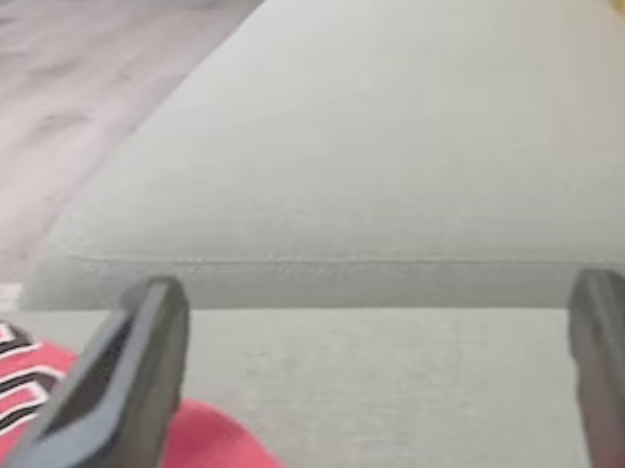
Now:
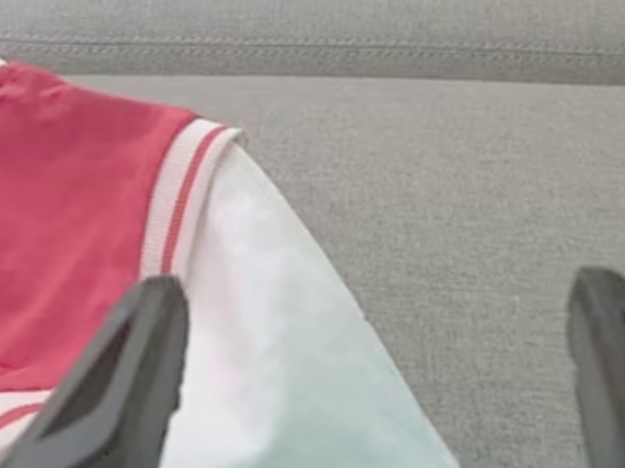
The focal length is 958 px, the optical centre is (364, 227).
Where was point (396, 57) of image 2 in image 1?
[489, 272]
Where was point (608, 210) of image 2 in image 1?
out of view
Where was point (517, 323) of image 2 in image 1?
out of view
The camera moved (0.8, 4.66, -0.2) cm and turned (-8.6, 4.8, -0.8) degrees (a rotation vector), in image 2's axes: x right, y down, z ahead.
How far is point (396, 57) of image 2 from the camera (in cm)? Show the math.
Match in image 1: (489, 272)
Lens distortion: small
With the camera's turn undone = (489, 272) rotated by (8.6, -4.8, 0.8) degrees = (409, 129)
Disparity in y = 129 - 57 = 72 px
Pixels from centre = 129 - 227 = -98 px
Depth = (focal length · move down - pixels from centre · move ahead) / disparity = (958 · 4.66 - (-98) · (-0.2)) / 72 = (4464.28 - 19.6) / 72 = 4444.68 / 72 = 61.7 cm
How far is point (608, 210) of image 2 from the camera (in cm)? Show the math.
Match in image 1: out of view, so can't triangulate
Estimated depth ≈ 34.1 cm
